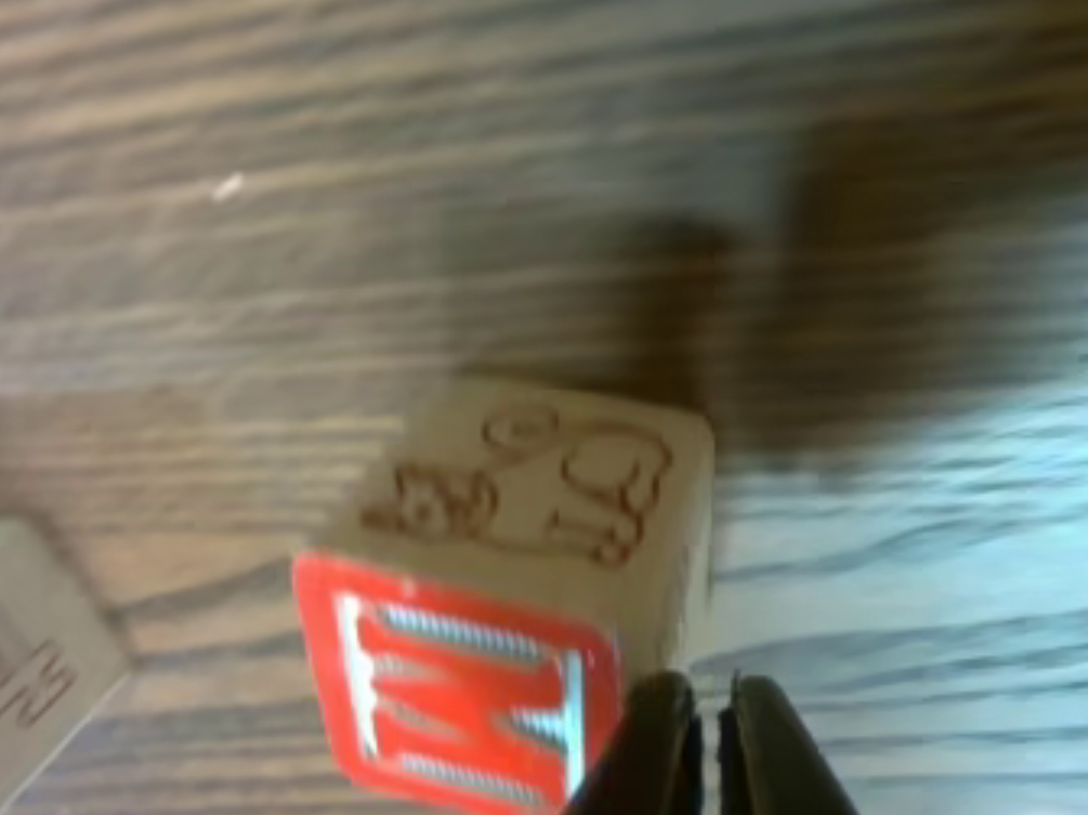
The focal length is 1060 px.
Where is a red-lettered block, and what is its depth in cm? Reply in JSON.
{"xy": [501, 579], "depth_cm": 8.8}
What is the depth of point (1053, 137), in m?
0.09
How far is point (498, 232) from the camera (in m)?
0.10
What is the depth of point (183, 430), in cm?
12.9
